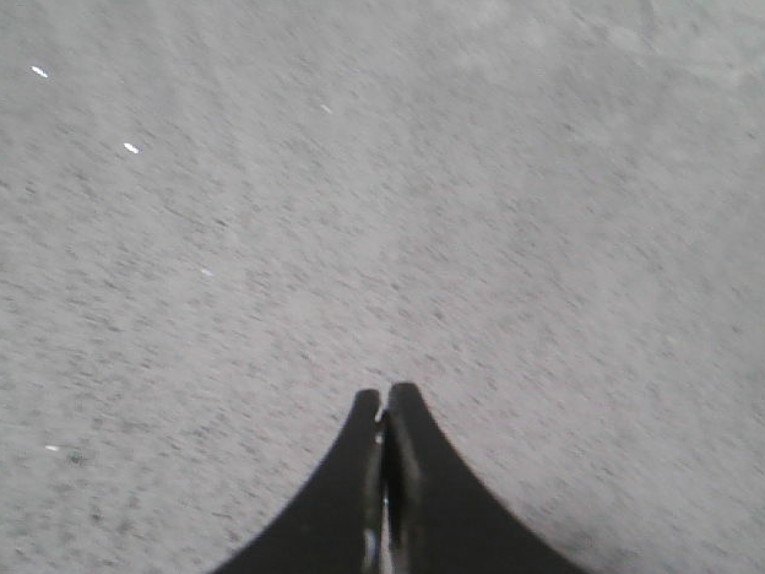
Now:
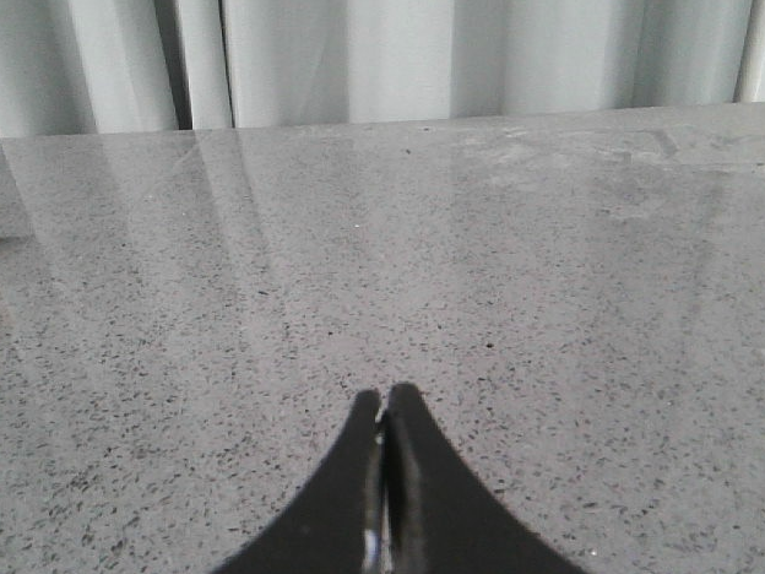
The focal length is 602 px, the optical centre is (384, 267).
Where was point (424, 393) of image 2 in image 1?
[378, 371]
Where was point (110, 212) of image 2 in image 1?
[41, 69]
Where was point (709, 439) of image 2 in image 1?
[603, 437]
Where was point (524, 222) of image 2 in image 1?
[489, 138]
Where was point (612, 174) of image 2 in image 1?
[588, 66]
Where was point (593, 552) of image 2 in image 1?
hidden
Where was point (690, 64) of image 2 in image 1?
out of view
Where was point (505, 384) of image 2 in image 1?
[449, 365]
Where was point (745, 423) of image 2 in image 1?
[635, 422]
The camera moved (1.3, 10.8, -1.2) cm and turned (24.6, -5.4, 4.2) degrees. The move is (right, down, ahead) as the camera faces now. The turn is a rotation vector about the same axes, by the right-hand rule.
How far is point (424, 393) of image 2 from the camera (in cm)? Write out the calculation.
Same point in image 1: (378, 371)
Lens distortion: small
With the camera's turn undone = (378, 371) rotated by (-24.6, 5.4, -4.2) degrees = (460, 678)
Disparity in y = 678 - 393 = 285 px
Pixels from centre = 678 - 267 = 411 px
Depth = (focal length * move down - pixels from centre * move ahead) / disparity = (602 * 10.8 - 411 * (-1.2)) / 285 = (6501.6 - (-493.2)) / 285 = 6994.8 / 285 = 24.5 cm
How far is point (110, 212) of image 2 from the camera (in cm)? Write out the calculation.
Same point in image 1: (41, 69)
Lens distortion: small
With the camera's turn undone = (41, 69) rotated by (-24.6, 5.4, -4.2) degrees = (120, 359)
Disparity in y = 359 - 212 = 147 px
Pixels from centre = 359 - 267 = 92 px
Depth = (focal length * move down - pixels from centre * move ahead) / disparity = (602 * 10.8 - 92 * (-1.2)) / 147 = (6501.6 - (-110.4)) / 147 = 6612 / 147 = 45.0 cm
